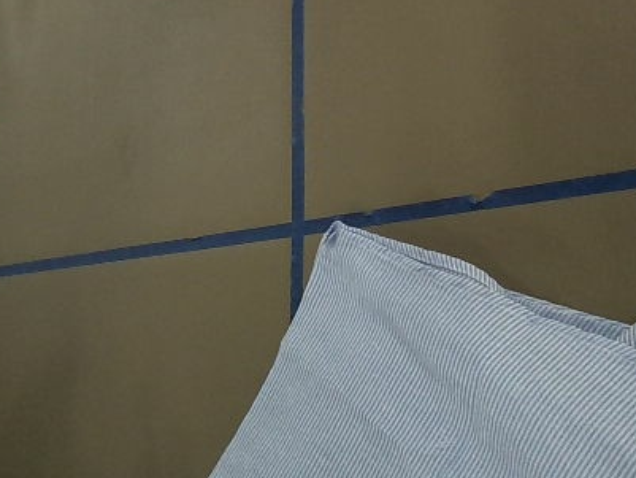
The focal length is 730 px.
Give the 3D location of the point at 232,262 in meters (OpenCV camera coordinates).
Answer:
(-0.059, 0.017, 0.512)

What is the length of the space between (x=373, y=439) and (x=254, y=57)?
282 millimetres

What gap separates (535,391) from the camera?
349 millimetres

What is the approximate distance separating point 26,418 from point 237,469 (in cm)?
24.5

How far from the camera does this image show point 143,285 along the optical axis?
0.563 meters

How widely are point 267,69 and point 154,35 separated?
5.23 inches

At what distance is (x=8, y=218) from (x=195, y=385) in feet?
0.933

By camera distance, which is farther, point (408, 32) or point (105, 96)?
point (105, 96)

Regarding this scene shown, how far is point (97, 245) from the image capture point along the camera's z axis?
60.3 centimetres

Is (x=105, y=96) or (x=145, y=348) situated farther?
(x=105, y=96)

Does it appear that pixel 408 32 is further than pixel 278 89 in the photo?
No

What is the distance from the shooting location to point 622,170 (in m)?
0.364

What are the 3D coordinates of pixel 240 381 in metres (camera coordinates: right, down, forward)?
(-0.051, 0.095, 0.491)

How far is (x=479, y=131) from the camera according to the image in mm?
416

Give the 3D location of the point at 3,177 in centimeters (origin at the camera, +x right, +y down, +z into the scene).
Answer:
(-28.5, -5.6, 70.1)

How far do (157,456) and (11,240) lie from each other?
26.7 centimetres

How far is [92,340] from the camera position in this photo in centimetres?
58.6

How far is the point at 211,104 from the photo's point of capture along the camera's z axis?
55.3 cm

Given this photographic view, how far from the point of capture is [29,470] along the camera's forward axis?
60.5 cm

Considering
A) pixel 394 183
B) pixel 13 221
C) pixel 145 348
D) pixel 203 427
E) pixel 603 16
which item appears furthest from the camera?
pixel 13 221

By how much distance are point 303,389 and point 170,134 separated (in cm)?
23.8

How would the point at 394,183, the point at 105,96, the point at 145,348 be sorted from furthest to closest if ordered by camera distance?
the point at 105,96
the point at 145,348
the point at 394,183

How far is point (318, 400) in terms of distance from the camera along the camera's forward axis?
1.436 ft
